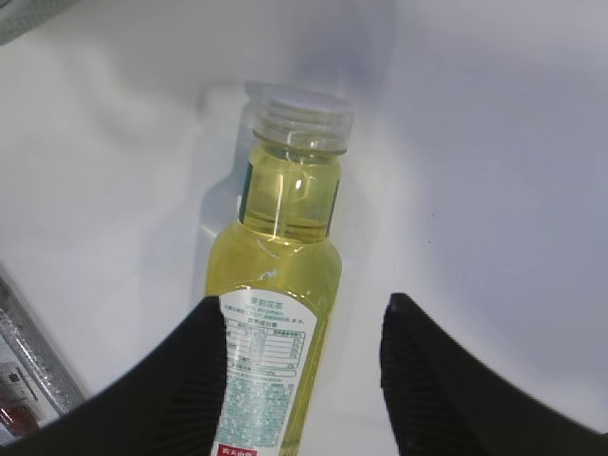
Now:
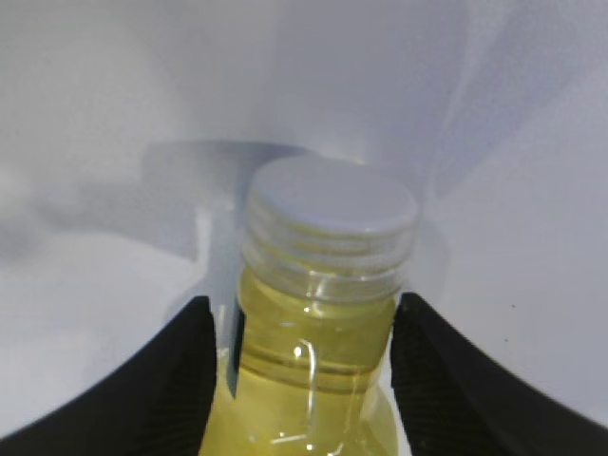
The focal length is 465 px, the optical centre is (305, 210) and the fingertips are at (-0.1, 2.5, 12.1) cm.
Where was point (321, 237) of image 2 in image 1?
[295, 110]
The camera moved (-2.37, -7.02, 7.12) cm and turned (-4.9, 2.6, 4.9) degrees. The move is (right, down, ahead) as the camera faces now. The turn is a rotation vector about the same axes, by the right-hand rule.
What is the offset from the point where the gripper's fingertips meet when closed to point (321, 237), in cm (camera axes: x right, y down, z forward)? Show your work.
Match in image 1: (295, 110)
Lens distortion: small
With the camera's turn undone = (295, 110) rotated by (4.9, -2.6, -4.9) degrees = (263, 69)
Shift in y = 69 - 237 = -168 px
Pixels from centre = 69 - 210 = -141 px
Depth = (focal length * move down - pixels from centre * move ahead) / shift = (465 * (-7.02) - (-141) * 7.12) / (-168) = (-3264.3 - (-1003.92)) / (-168) = -2260.38 / (-168) = 13.5 cm
Right of the camera = (x - centre x) * depth / focal length = (321 - 305) * 13.5 / 465 = 0.5 cm
Down from the camera = (y - centre y) * depth / focal length = (237 - 210) * 13.5 / 465 = 0.8 cm
From the fingertips = (right, down, depth) - fingertips = (0.5, 0.8, 13.5) - (-0.1, 2.5, 12.1) = (0.6, -1.7, 1.4) cm
Between the fingers? no
